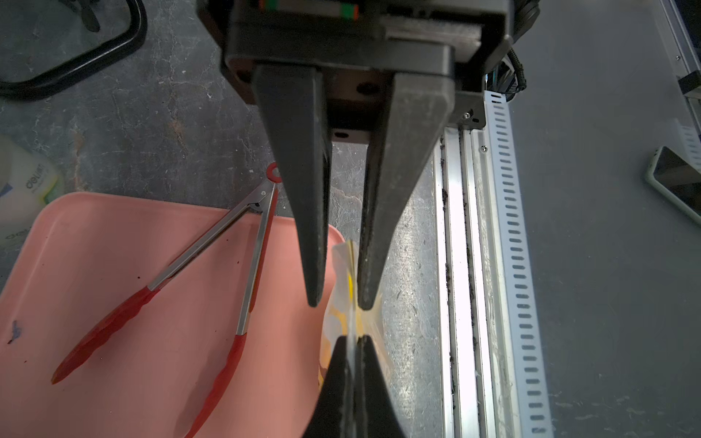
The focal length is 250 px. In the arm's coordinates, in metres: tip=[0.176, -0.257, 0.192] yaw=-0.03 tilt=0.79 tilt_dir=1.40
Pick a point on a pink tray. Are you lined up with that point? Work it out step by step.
Pink tray: at (100, 244)
Spot straight below the gripper: (329, 316)
Gap right in the image ≈ -0.234 m
Gap up in the image ≈ 0.067 m
Image right, in the arm's axes = (cos(yaw), sin(yaw)) = (cos(-0.03), sin(-0.03)) = (1.000, -0.030)
Image up, in the arm's axes = (-sin(yaw), cos(yaw)) = (0.030, 1.000)
Move = gap right * image right + gap up * image up = -0.234 * (1.000, -0.030) + 0.067 * (0.030, 1.000) = (-0.232, 0.074) m
New position = tip + move = (0.176, -0.257) + (-0.232, 0.074) = (-0.056, -0.183) m
Distance to move = sqrt((-0.232)^2 + 0.074^2) = 0.244 m
Lined up (within 0.02 m)? 0.244 >= 0.02, so no
